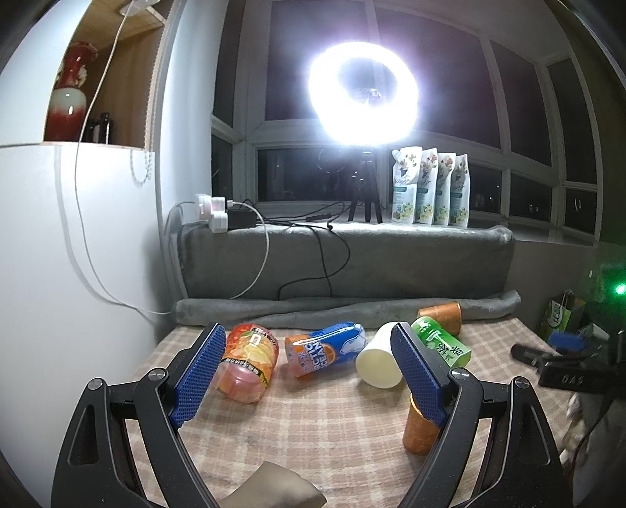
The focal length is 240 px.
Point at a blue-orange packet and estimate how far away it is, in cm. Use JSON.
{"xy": [327, 352], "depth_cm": 33.7}
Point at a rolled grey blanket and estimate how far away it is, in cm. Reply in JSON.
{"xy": [352, 309], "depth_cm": 46.5}
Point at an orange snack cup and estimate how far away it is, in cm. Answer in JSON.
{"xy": [249, 365], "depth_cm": 26.7}
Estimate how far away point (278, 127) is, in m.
1.076
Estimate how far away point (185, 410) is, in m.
0.064
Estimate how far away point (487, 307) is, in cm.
43.3
